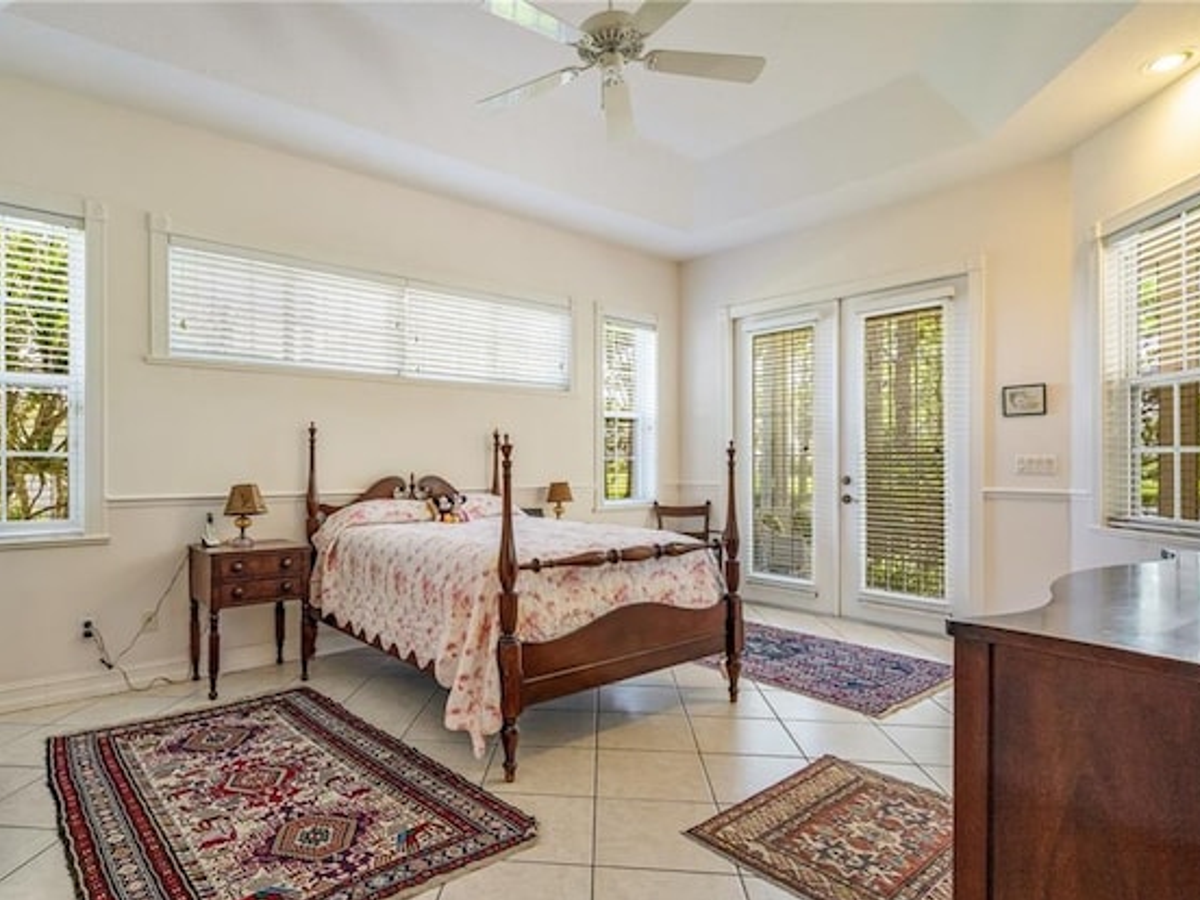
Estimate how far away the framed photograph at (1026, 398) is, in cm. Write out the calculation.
Endpoints: (1001, 400), (1047, 400)
Real span ≈ 27.7 cm
Span in pixels = 1047 - 1001 = 46 px
Focal length ≈ 690 px
Depth = focal length * real span / span in pixels = 690 * 27.7 / 46 = 415.5 cm
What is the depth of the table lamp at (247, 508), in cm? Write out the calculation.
Endpoints: (245, 482), (244, 542)
Real span ≈ 31.7 cm
Span in pixels = sqrt((245 - 244)^2 + (542 - 482)^2) = 60 px
Depth = focal length * real span / span in pixels = 690 * 31.7 / 60 = 364.6 cm
